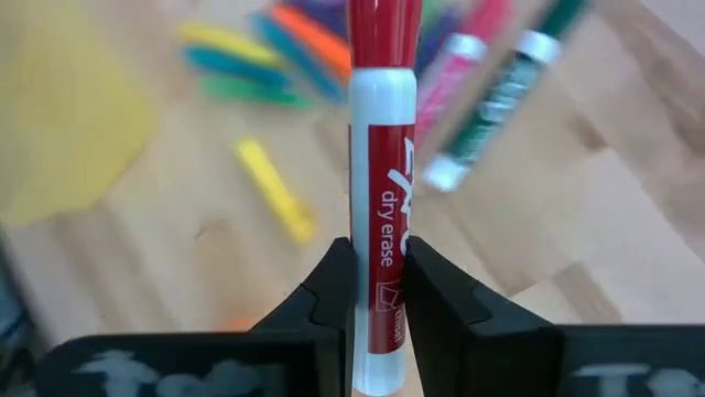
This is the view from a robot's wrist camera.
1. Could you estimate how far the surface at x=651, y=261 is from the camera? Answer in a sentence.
It's about 18.5 cm away.
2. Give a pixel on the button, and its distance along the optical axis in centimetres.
This photo doesn't show any button.
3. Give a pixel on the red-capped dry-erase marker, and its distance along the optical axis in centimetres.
x=382, y=199, 9.0 cm
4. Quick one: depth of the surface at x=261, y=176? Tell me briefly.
Around 25.0 cm.
